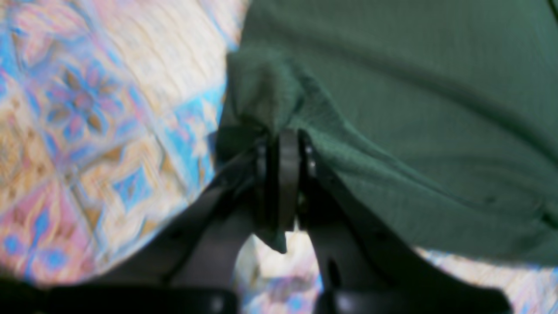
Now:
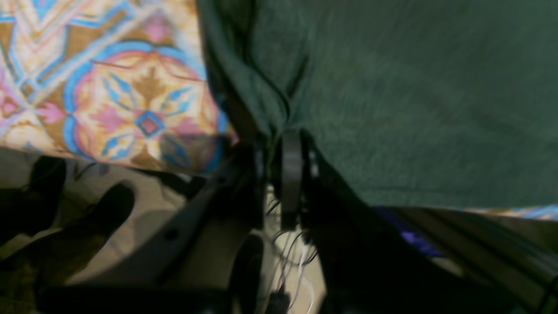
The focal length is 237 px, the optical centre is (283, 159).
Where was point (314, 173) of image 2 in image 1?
on the gripper
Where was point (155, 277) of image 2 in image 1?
on the gripper
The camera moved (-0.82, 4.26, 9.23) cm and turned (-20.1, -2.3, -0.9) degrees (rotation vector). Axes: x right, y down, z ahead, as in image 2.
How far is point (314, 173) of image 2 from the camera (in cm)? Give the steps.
In image 1: it moves with the camera, so can't triangulate
Depth by eye ≈ 8.9 cm
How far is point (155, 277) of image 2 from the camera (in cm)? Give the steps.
In image 1: it moves with the camera, so can't triangulate
Depth by eye ≈ 5.1 cm
